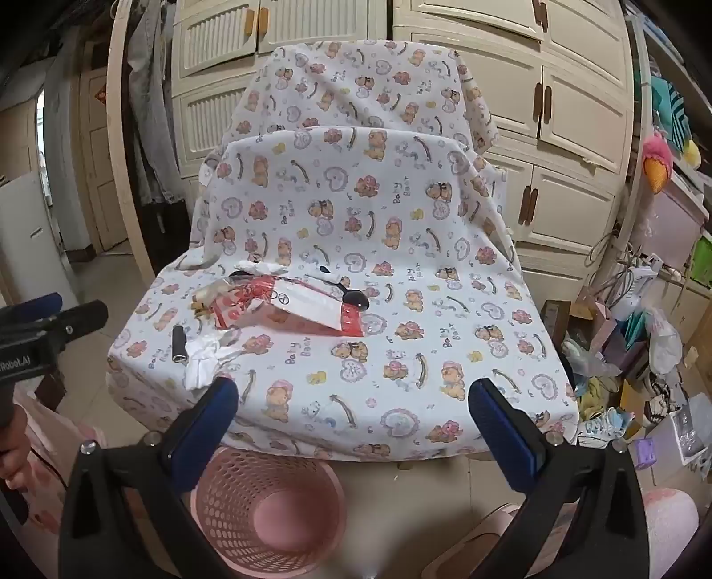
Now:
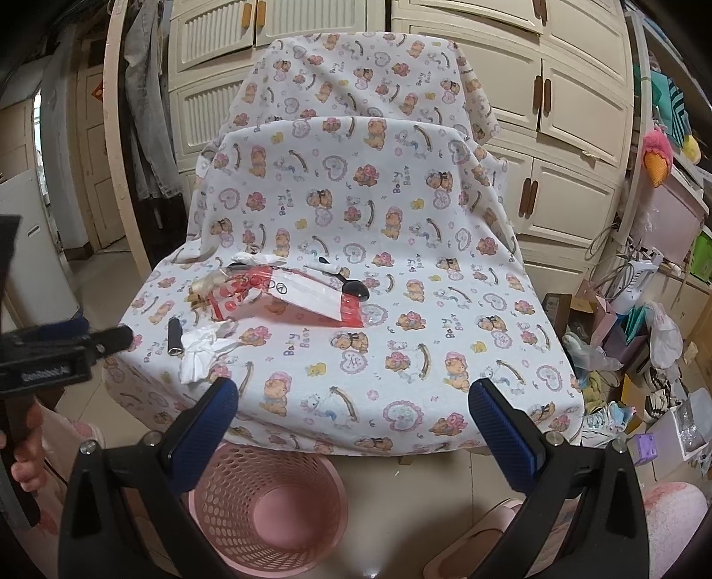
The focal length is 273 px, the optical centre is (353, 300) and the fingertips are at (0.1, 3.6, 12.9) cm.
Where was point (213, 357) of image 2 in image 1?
[217, 365]
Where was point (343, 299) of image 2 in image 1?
[343, 309]
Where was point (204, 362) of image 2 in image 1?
[208, 369]
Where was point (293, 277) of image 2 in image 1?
[295, 287]
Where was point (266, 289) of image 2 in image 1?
[268, 299]
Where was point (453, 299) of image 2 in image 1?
[451, 309]
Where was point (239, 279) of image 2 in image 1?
[242, 288]
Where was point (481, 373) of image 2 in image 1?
[479, 376]
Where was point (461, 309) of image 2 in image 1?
[459, 318]
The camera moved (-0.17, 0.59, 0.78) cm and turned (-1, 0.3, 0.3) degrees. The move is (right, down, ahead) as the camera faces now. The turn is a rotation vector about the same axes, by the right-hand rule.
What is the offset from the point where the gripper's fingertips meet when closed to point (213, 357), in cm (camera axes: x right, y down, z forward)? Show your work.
In image 1: (217, 365)
Lens distortion: too large to triangulate
Estimated depth ≈ 23.5 cm
Right of the camera ≈ -13.6 cm
Down from the camera ≈ 5.5 cm
Offset = (right, down, depth) - fingertips = (-13.6, 5.5, 23.5) - (0.1, 3.6, 12.9) = (-13.7, 1.9, 10.6) cm
Is that point where the fingertips would close? no
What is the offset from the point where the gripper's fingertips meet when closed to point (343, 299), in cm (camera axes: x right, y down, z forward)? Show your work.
In image 1: (343, 309)
Lens distortion: small
Corrected for the turn = (343, 309) rotated by (1, -0.3, -0.3) degrees = (342, 304)
Parallax in y = 304 - 299 = 5 px, too small to triangulate
Estimated depth ≈ 29.9 cm
Right of the camera = (x - centre x) × depth / focal length = (343 - 353) × 29.9 / 273 = -1.1 cm
Down from the camera = (y - centre y) × depth / focal length = (299 - 300) × 29.9 / 273 = -0.1 cm
Offset = (right, down, depth) - fingertips = (-1.1, -0.1, 29.9) - (0.1, 3.6, 12.9) = (-1.2, -3.7, 17.0) cm
Is that point where the fingertips would close? no
